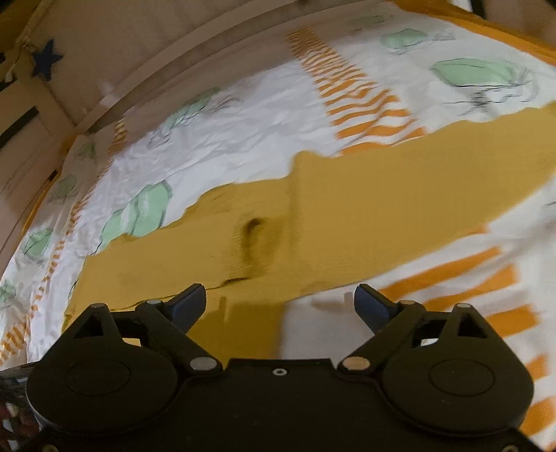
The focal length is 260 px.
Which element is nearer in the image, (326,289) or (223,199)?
(326,289)

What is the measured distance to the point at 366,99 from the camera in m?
0.304

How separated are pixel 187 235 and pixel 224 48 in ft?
2.925

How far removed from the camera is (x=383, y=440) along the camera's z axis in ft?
0.107

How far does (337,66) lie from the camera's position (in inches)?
16.51

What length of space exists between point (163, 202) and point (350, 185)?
0.921ft

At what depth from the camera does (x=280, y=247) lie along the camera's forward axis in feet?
0.689

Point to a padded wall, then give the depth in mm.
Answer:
(156, 45), 786 mm

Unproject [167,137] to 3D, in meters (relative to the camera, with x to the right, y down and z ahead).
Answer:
(-0.305, -0.243, 0.617)

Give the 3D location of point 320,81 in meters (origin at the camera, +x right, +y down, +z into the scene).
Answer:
(0.065, -0.245, 0.382)

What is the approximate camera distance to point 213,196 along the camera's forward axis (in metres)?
0.298

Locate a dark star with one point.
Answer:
(46, 62)

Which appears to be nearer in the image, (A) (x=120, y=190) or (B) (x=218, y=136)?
(B) (x=218, y=136)

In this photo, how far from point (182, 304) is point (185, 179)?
0.285 m

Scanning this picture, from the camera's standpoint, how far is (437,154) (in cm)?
19.0

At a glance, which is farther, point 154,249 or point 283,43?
point 283,43

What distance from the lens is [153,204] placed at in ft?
1.241

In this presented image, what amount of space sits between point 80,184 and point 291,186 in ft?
2.960

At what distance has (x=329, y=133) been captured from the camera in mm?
286
